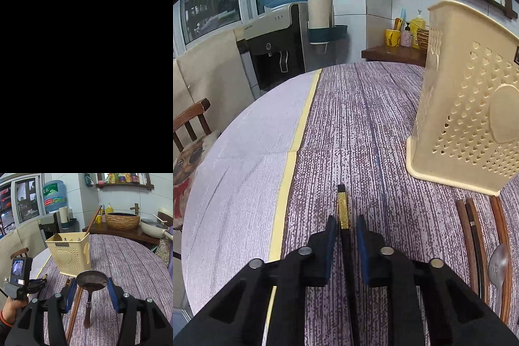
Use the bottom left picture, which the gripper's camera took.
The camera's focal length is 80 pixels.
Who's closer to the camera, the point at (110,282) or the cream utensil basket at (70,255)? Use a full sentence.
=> Out of the point at (110,282) and the cream utensil basket at (70,255), closest to the camera is the point at (110,282).
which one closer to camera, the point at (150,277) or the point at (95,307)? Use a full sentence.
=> Between the point at (150,277) and the point at (95,307), the one that comes first in depth is the point at (95,307).
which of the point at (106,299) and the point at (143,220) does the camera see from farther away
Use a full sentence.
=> Between the point at (106,299) and the point at (143,220), the more distant from the lens is the point at (143,220).
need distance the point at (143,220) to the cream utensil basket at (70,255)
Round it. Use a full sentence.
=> In the real scene, the point at (143,220) and the cream utensil basket at (70,255) are separated by 66 centimetres, point to point.
